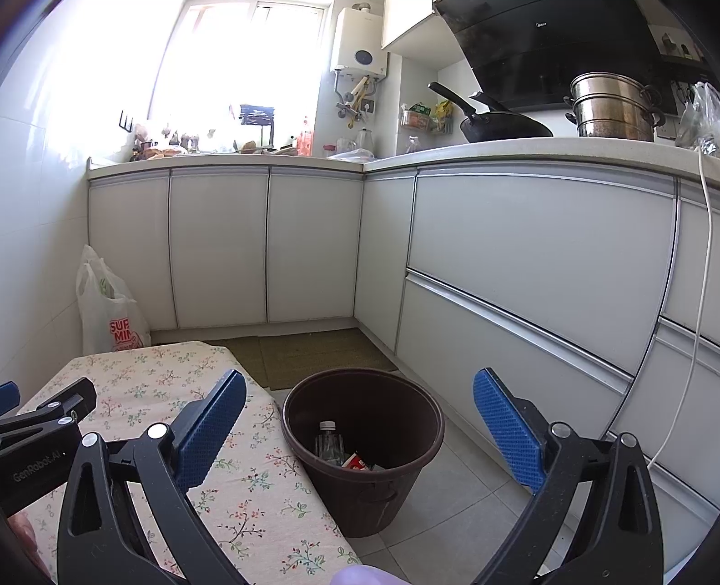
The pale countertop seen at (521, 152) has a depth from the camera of 453 mm.
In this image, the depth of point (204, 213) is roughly 940 mm.
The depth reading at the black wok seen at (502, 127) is 688 mm.
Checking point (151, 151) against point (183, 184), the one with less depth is point (183, 184).
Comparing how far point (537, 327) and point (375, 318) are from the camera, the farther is point (375, 318).
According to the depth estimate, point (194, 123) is 1249 mm from the camera.
